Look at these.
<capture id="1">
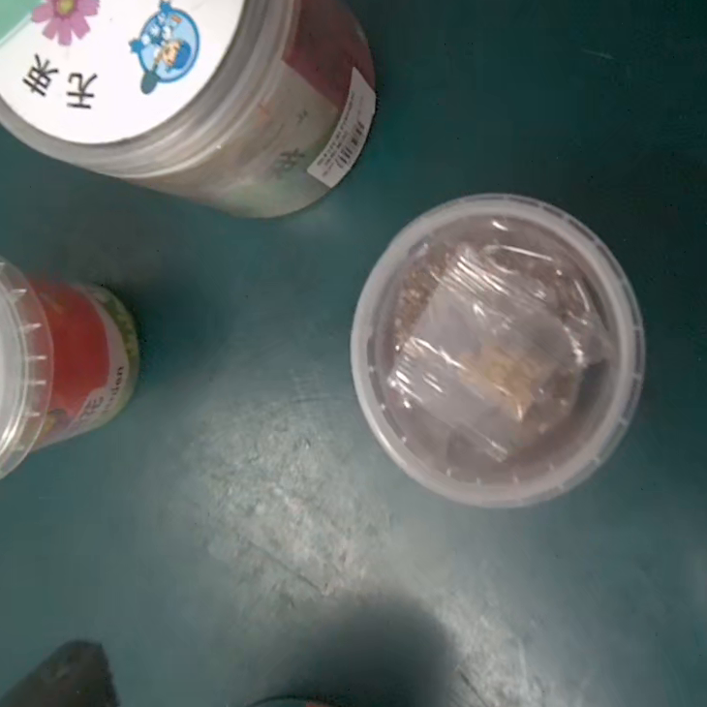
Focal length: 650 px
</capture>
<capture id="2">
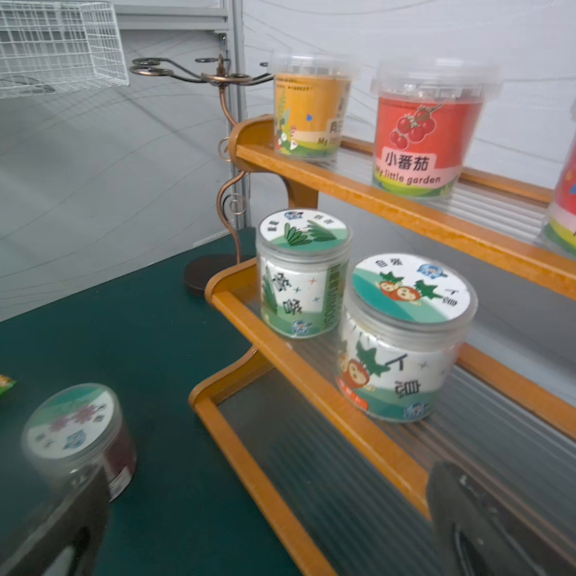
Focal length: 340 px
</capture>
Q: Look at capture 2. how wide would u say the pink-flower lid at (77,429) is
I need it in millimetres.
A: roughly 89 millimetres
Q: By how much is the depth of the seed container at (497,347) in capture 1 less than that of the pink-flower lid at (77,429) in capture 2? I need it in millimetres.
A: 162 millimetres
